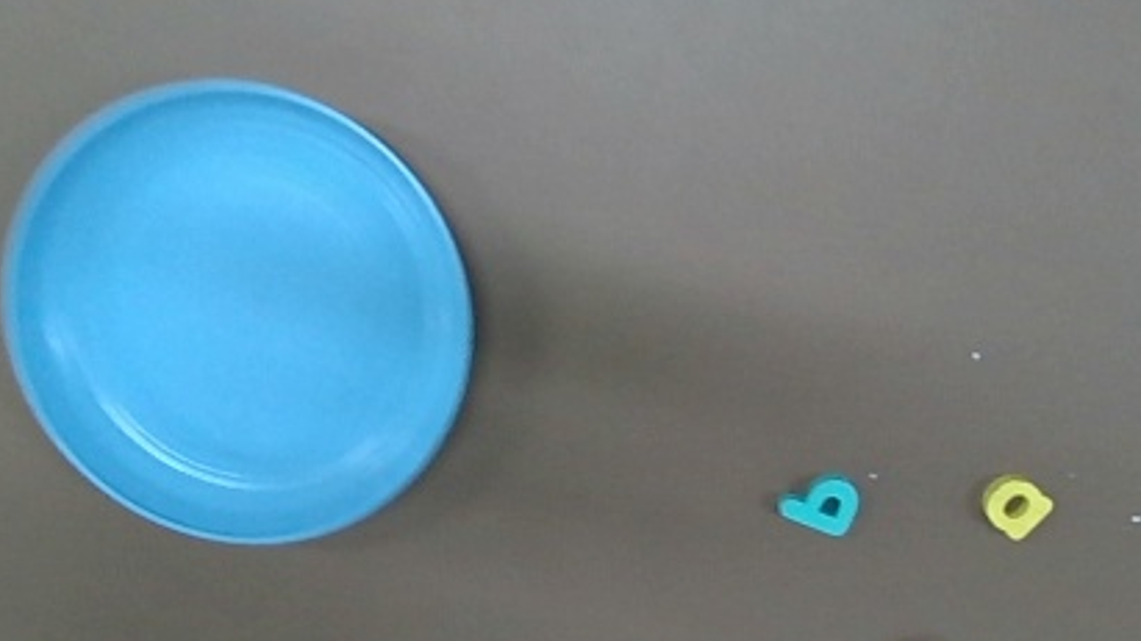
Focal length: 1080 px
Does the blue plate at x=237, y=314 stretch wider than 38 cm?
no
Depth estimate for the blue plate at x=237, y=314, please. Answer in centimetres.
46.4 cm
